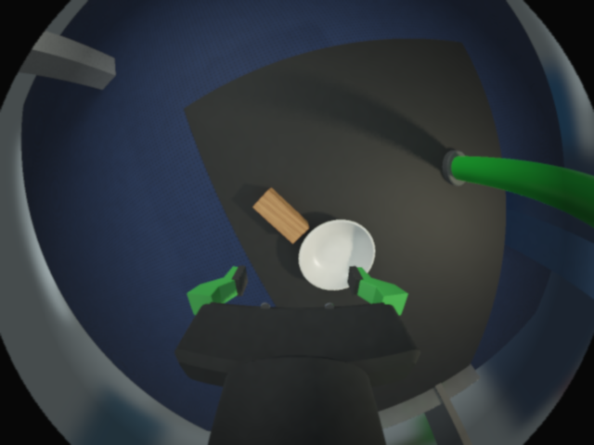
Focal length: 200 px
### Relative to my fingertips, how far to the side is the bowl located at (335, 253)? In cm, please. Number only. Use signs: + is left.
-8.5

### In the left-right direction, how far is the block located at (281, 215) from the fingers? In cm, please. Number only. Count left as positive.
2.9

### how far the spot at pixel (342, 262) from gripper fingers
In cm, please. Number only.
31.3

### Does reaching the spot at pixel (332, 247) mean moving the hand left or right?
right

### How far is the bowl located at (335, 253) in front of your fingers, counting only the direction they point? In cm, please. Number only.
26.5

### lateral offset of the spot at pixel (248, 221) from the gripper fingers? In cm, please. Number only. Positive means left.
10.5

